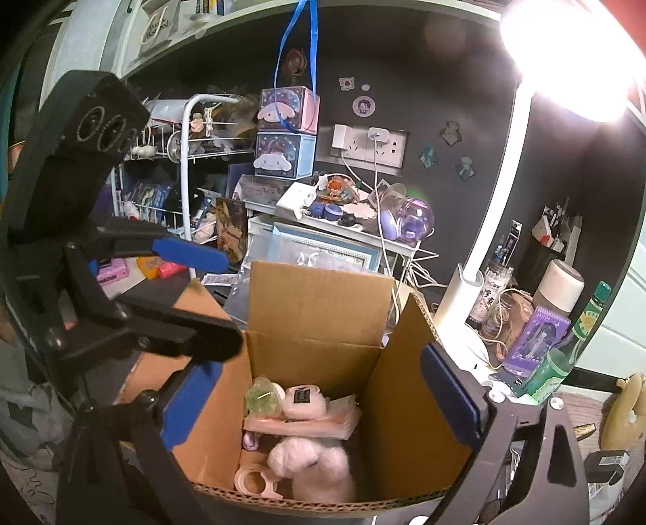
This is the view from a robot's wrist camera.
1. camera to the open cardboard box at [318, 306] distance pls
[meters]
0.222
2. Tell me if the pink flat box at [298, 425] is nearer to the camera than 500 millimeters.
yep
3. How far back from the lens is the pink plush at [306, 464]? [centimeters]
16.5
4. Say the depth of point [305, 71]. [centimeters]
35.6
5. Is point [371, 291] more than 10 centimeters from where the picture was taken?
yep
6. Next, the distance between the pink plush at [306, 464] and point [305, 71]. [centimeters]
58.1
